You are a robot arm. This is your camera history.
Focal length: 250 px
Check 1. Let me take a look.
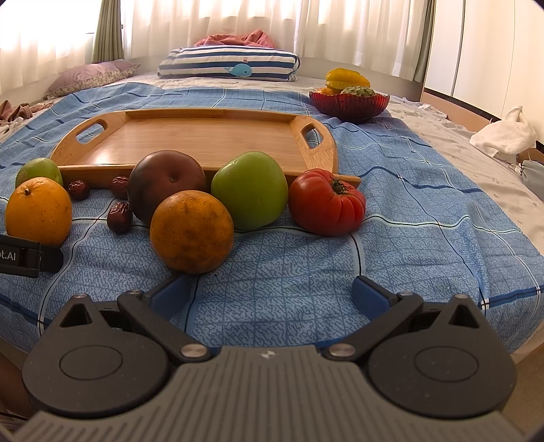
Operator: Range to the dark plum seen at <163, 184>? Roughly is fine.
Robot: 173 millimetres
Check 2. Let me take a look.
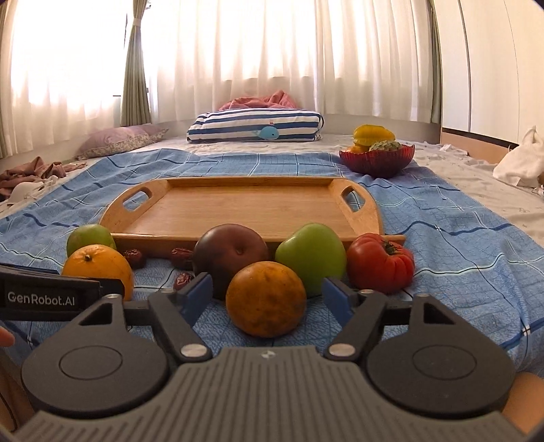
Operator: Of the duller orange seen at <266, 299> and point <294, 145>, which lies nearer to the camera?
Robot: the duller orange seen at <266, 299>
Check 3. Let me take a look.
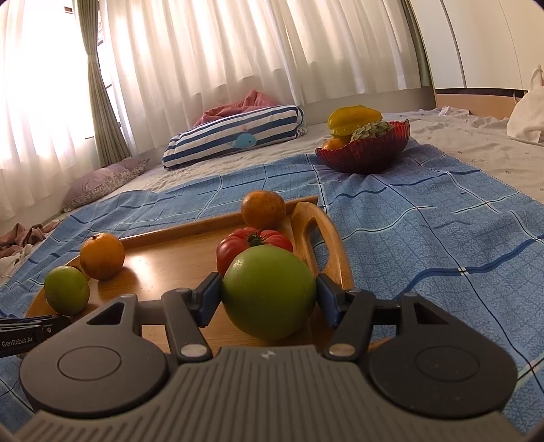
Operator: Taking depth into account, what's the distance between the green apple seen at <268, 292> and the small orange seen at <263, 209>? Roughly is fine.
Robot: 180 millimetres
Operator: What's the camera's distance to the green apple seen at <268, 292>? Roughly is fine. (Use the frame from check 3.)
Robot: 119 millimetres
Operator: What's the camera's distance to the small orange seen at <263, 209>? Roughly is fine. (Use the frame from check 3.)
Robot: 293 millimetres
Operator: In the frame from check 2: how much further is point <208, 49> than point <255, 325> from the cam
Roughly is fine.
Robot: 1408 millimetres
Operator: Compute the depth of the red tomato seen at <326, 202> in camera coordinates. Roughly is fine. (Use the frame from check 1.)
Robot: 185 millimetres
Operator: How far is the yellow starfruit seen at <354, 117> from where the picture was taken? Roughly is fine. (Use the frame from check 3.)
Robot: 493 millimetres
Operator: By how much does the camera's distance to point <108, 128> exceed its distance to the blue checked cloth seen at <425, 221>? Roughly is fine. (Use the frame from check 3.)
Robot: 1277 millimetres
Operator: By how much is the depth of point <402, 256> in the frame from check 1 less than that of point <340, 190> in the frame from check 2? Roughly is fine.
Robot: 238 millimetres
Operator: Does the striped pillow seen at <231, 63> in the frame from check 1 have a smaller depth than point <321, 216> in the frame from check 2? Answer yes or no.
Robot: no
